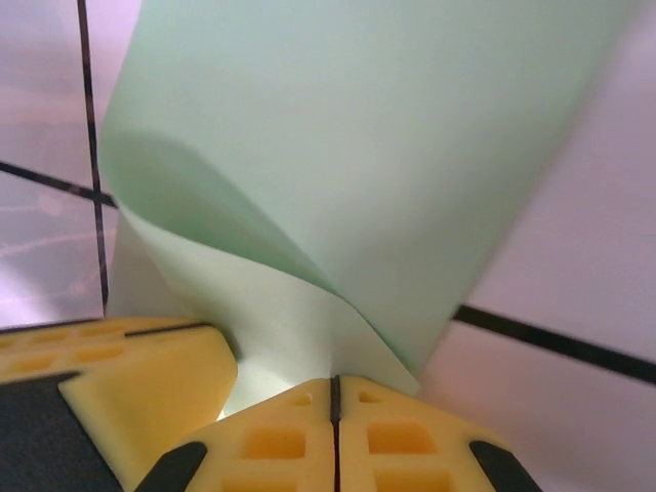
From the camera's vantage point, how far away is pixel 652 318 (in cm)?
6.1

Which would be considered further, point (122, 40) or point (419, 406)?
point (122, 40)

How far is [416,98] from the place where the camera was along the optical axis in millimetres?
71

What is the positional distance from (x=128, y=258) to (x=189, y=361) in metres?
0.05

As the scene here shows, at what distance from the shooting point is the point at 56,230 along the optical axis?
0.14 metres

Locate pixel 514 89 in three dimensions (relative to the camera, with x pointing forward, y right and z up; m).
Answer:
(0.063, 0.029, 0.025)

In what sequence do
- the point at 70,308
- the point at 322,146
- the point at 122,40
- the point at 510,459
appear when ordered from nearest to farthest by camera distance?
the point at 510,459, the point at 322,146, the point at 122,40, the point at 70,308

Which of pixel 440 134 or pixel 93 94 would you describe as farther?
pixel 93 94

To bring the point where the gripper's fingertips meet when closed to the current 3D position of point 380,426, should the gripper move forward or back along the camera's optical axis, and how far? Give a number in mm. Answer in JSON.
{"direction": "back", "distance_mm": 23}

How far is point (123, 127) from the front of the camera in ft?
0.36

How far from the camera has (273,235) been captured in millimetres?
94

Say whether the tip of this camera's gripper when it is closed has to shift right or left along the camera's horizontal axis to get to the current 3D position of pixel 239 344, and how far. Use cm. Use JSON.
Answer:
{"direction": "left", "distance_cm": 2.5}

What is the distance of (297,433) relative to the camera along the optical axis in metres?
0.07

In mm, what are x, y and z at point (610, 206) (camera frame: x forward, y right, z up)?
(60, 43, 7)

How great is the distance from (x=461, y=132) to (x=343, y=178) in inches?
0.95

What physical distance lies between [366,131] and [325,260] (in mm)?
28

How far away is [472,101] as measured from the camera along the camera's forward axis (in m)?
0.07

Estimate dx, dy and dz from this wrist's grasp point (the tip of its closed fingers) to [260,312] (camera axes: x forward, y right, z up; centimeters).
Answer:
(0.6, -1.8, 1.9)

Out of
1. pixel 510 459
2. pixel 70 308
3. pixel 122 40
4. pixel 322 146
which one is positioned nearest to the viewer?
pixel 510 459

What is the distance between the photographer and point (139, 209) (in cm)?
11.6

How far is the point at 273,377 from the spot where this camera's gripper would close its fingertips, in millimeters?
19

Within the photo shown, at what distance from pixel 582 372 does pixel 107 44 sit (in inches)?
5.20

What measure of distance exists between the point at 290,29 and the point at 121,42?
0.05m

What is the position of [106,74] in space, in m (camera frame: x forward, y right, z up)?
(0.109, -0.060, 0.048)

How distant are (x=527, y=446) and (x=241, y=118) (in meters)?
0.09

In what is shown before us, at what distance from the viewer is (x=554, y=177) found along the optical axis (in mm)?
63
